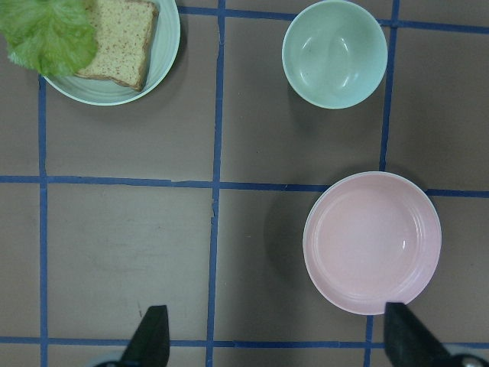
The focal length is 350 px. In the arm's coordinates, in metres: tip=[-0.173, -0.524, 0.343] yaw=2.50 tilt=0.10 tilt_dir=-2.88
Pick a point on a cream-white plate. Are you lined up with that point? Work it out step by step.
Cream-white plate: pixel (92, 92)
Going straight down, the gripper lands at: (242, 215)
Offset right in the image ≈ -0.200 m
Offset up in the image ≈ 0.176 m
Image right, in the arm's axes = (cos(yaw), sin(yaw)) = (cos(2.50), sin(2.50)) = (-0.801, 0.598)
Image up, in the arm's axes = (-sin(yaw), cos(yaw)) = (-0.598, -0.801)
Move = offset right * image right + offset up * image up = -0.200 * (-0.801, 0.598) + 0.176 * (-0.598, -0.801) = (0.055, -0.261) m
Target = tip + move = (-0.173, -0.524) + (0.055, -0.261) = (-0.118, -0.785) m
Distance to move = sqrt(0.055^2 + (-0.261)^2) = 0.267 m
Lined up (within 0.02 m)? 0.267 >= 0.02, so no
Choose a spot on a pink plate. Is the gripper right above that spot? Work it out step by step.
Pink plate: pixel (372, 232)
Going straight down, the gripper lands at: (242, 215)
Offset right in the image ≈ 0.192 m
Offset up in the image ≈ -0.030 m
Image right, in the arm's axes = (cos(yaw), sin(yaw)) = (cos(2.50), sin(2.50)) = (-0.801, 0.598)
Image up, in the arm's axes = (-sin(yaw), cos(yaw)) = (-0.598, -0.801)
Move = offset right * image right + offset up * image up = 0.192 * (-0.801, 0.598) + (-0.030) * (-0.598, -0.801) = (-0.136, 0.139) m
Target = tip + move = (-0.173, -0.524) + (-0.136, 0.139) = (-0.309, -0.385) m
Distance to move = sqrt((-0.136)^2 + 0.139^2) = 0.194 m
Lined up (within 0.02 m)? 0.194 >= 0.02, so no
